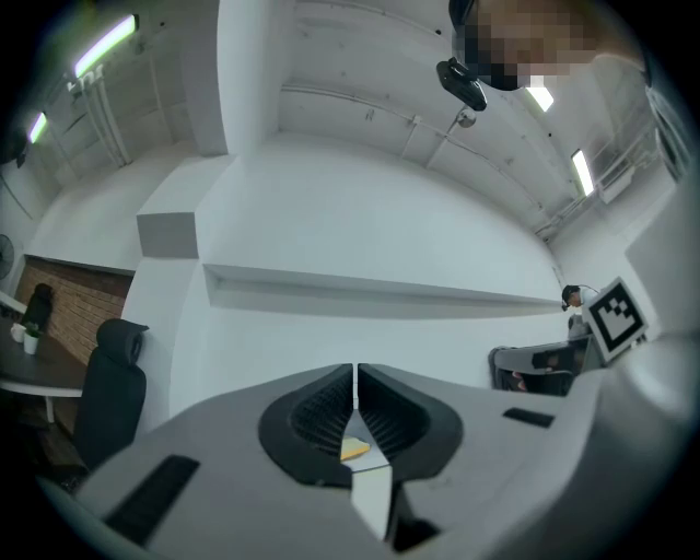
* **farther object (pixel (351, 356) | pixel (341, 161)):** pixel (341, 161)
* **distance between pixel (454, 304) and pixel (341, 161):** 142.8 centimeters
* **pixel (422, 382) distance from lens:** 7.2 centimeters
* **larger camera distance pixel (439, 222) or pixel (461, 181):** pixel (461, 181)
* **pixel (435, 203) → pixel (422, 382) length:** 152.6 centimeters
